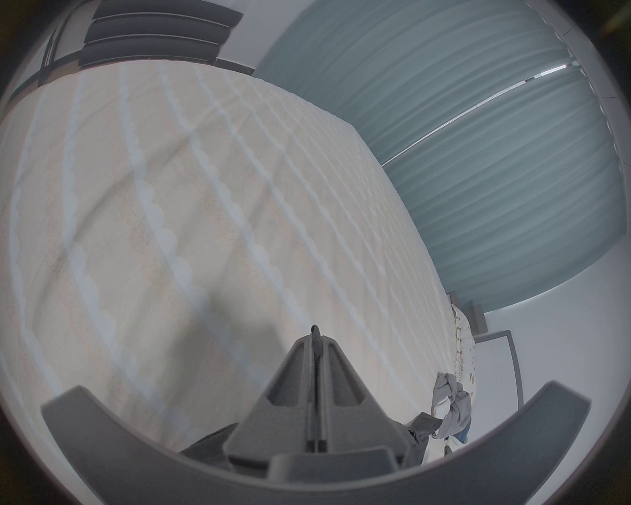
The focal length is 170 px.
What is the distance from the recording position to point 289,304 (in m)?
0.182

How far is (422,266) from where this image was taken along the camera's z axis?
68.5cm

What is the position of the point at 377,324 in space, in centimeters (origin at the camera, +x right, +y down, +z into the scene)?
(11.2, 12.9, 28.3)

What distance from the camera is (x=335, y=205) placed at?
33.0cm

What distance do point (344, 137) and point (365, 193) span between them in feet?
1.038

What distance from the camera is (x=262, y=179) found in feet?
0.725

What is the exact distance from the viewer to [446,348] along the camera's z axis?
60.9 cm

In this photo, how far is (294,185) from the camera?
265mm

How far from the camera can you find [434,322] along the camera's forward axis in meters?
0.567

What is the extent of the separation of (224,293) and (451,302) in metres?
1.731

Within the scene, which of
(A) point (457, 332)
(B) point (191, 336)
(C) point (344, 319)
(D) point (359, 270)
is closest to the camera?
(B) point (191, 336)

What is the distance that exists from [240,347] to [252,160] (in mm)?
237

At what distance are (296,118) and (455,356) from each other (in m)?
1.348

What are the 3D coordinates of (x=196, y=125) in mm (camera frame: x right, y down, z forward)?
(-164, -177, 171)

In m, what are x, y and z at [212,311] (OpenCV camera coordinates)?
(-0.087, 0.049, 0.127)

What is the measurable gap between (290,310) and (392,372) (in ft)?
0.839

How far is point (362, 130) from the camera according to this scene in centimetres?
113.7

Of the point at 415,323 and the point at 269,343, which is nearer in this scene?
the point at 269,343

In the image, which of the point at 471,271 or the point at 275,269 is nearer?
the point at 275,269

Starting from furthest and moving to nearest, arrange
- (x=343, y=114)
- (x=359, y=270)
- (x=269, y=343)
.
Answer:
(x=343, y=114) → (x=359, y=270) → (x=269, y=343)

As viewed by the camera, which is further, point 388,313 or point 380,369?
point 388,313

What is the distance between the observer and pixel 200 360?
105 millimetres

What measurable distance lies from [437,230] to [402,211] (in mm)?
670
